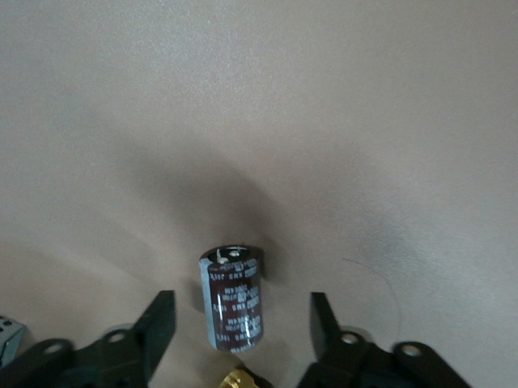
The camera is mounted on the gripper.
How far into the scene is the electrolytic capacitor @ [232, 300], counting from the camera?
approximately 15.1 cm
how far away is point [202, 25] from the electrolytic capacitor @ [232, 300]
approximately 13.3 cm
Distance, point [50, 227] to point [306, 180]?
approximately 14.1 cm
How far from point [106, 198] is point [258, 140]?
approximately 8.7 cm
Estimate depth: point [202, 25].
approximately 15.0 cm
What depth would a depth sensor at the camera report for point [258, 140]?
approximately 16.2 cm
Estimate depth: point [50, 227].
approximately 16.9 cm
